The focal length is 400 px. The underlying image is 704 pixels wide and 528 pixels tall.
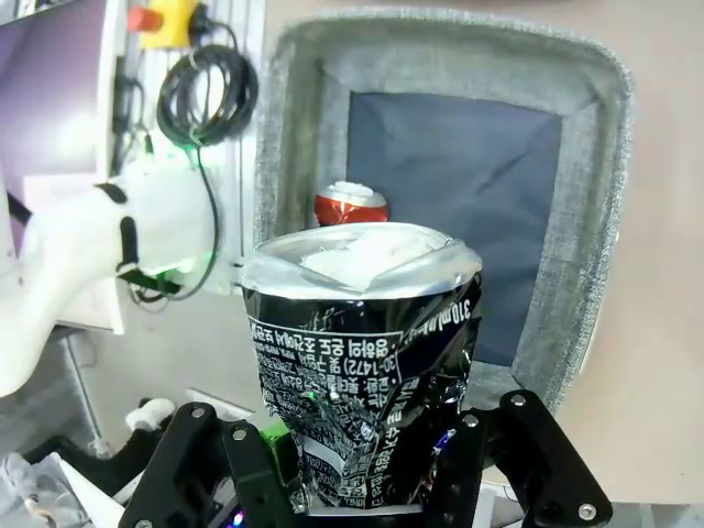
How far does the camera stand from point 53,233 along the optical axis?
0.323 metres

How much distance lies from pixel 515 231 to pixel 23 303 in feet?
1.440

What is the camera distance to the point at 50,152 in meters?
0.548

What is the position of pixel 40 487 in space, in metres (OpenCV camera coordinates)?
(-1.399, 0.968, 1.201)

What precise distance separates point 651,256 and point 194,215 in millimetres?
510

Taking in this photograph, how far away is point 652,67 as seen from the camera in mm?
206

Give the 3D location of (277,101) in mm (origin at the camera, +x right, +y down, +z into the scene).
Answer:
(-47, -109, 237)

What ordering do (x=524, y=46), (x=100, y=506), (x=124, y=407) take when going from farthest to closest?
1. (x=124, y=407)
2. (x=100, y=506)
3. (x=524, y=46)

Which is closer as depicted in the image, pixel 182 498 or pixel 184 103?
pixel 182 498

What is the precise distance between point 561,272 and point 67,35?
78.1 centimetres

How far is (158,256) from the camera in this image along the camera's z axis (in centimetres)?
47.2

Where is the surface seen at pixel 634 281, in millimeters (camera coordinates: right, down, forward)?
(220, 7, 258)

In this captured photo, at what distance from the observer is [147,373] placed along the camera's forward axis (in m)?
1.493

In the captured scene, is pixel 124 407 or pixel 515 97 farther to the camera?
pixel 124 407

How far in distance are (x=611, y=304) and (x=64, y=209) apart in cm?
52.0

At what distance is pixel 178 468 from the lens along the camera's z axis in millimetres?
84

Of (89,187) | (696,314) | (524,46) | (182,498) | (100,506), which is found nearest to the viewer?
(182,498)

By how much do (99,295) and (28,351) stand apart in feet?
1.212

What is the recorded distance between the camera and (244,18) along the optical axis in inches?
17.63

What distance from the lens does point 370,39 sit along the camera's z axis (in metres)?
0.251

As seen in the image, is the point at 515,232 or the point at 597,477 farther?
the point at 597,477

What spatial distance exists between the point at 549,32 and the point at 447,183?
0.455 ft

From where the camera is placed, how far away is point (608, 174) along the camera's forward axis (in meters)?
0.194
